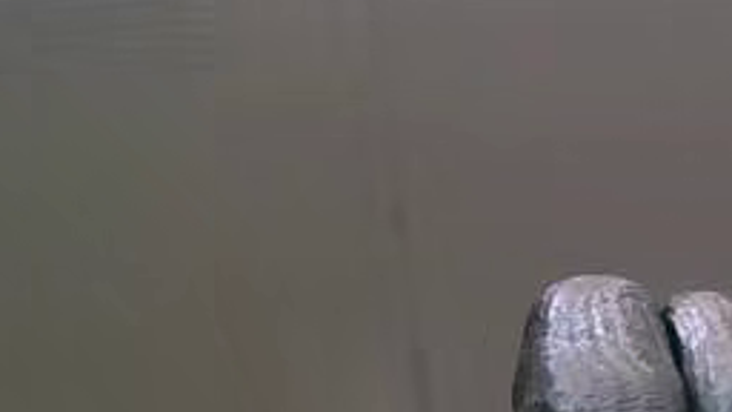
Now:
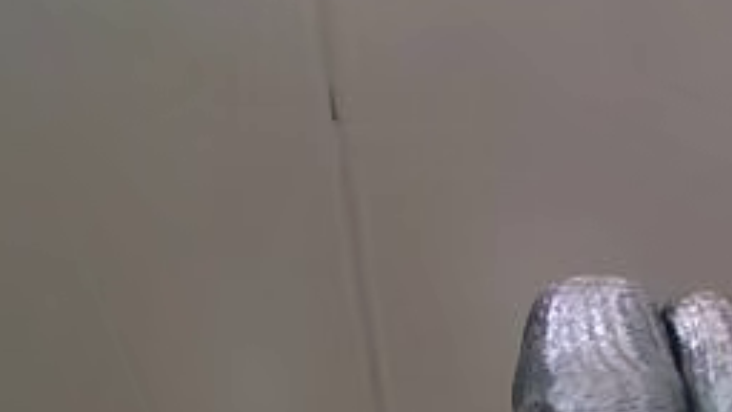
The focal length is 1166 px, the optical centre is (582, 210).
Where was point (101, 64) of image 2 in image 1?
[214, 185]
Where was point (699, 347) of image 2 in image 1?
on the gripper
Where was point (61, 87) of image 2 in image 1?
[183, 203]
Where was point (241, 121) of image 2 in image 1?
[326, 231]
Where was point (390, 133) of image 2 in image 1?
[449, 241]
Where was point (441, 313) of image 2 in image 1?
[493, 395]
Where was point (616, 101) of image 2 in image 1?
[646, 216]
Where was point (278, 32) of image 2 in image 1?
[358, 159]
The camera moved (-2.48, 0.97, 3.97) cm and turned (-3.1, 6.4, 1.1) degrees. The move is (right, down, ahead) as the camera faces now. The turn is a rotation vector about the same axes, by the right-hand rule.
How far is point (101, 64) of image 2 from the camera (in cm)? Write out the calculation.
Match in image 1: (214, 185)
Lens distortion: small
Corrected for the turn = (214, 185) rotated by (3.1, -6.4, -1.1) degrees = (63, 128)
Disparity in y = 128 - 64 = 64 px
Pixels from centre = 128 - 210 = -82 px
Depth = (focal length · move down - pixels from centre · move ahead) / disparity = (1166 · 0.97 - (-82) · 3.97) / 64 = (1131.02 - (-325.54)) / 64 = 1456.56 / 64 = 22.8 cm
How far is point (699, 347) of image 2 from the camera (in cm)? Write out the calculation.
Match in image 1: it moves with the camera, so can't triangulate
Depth ≈ 7.9 cm
